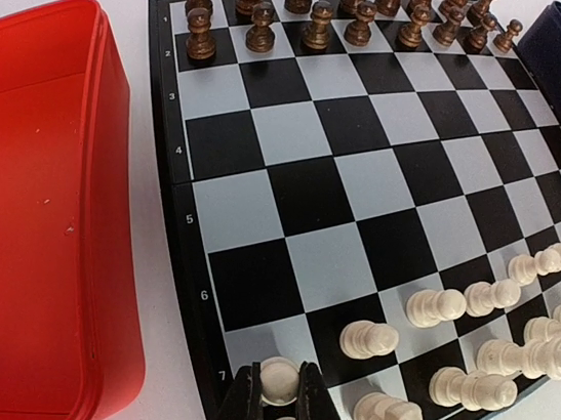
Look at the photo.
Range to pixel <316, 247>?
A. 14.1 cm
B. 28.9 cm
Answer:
A
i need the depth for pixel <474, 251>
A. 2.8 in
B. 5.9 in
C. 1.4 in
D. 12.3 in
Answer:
B
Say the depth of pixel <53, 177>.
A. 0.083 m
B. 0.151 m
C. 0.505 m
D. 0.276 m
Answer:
B
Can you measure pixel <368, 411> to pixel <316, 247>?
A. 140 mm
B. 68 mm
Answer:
B
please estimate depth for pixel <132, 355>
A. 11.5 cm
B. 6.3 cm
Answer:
A
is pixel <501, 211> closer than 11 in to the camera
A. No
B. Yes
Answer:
B
